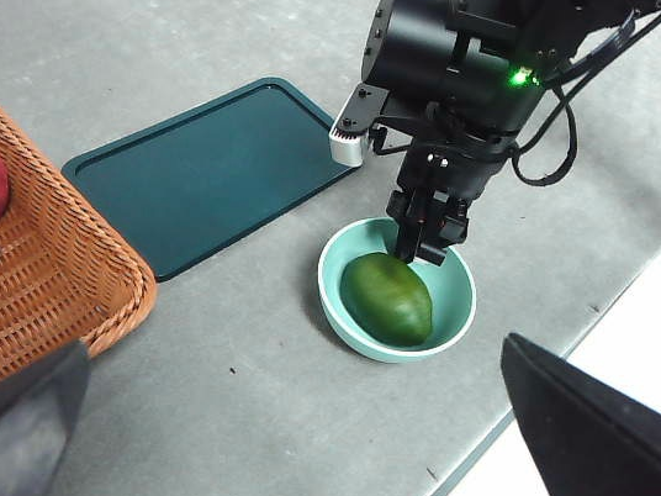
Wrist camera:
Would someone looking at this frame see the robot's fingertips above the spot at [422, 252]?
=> No.
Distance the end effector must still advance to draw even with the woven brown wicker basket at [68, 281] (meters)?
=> The woven brown wicker basket: 0.291 m.
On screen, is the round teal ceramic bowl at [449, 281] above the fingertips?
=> Yes.
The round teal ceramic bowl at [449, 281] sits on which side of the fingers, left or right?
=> Right, as far as I can tell.
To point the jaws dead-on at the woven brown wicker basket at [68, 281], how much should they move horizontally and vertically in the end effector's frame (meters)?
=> It's 0.182 m left and 0.131 m down in the gripper's frame.
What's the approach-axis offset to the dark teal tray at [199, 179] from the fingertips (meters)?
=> 0.406 m.
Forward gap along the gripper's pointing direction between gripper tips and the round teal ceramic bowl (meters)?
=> 0.301 m or so.
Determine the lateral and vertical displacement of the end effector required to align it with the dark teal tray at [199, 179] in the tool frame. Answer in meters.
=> In the tool frame, pointing the fingers straight at the dark teal tray at [199, 179] calls for a shift of 0.095 m left and 0.081 m down.
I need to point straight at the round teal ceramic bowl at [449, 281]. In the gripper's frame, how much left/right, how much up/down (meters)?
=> The sideways and vertical offset from the gripper's axis to the round teal ceramic bowl at [449, 281] is 0.121 m right and 0.136 m down.
